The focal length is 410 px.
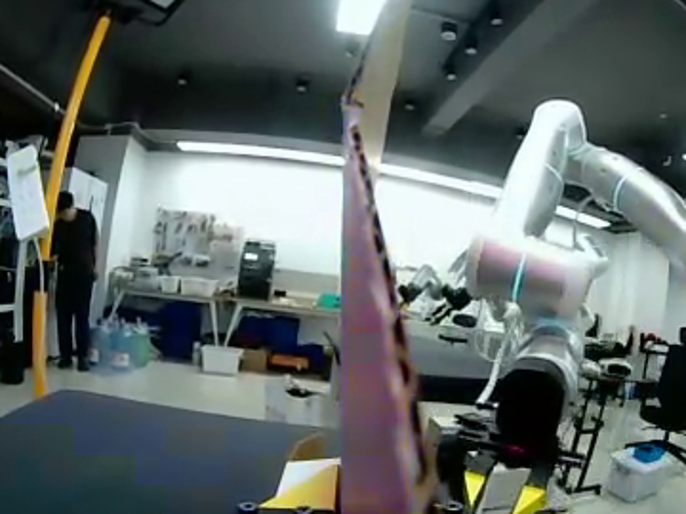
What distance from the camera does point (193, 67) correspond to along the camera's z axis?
4166 millimetres

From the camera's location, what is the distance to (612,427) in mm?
3107

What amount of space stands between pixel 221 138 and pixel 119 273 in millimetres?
2006

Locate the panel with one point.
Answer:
(380, 353)

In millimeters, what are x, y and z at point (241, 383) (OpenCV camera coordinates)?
(-962, 1161, 3539)

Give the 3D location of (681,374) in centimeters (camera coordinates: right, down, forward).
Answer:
(270.2, 79.7, 226.4)

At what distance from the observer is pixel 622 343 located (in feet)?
14.10

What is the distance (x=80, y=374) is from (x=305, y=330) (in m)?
2.47

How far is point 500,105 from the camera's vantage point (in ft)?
13.65

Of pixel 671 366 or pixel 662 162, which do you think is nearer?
pixel 671 366

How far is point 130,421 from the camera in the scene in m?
0.54

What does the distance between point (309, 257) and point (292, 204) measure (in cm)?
69.5

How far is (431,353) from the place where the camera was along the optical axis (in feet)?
5.64

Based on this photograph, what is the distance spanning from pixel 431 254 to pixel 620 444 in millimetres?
3080

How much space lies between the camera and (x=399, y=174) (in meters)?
5.01

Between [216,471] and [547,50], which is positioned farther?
[547,50]

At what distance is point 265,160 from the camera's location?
16.179 feet

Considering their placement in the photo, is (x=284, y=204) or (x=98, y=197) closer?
(x=98, y=197)
